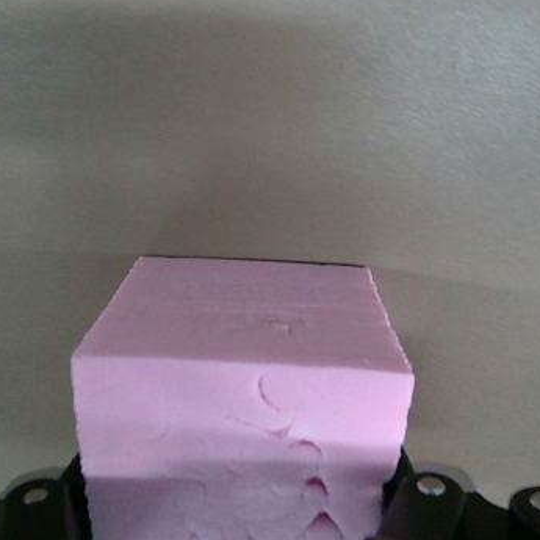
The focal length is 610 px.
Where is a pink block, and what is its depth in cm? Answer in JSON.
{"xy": [243, 388], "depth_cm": 10.8}
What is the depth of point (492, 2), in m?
0.151
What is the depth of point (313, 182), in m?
0.161
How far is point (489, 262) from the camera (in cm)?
16.6
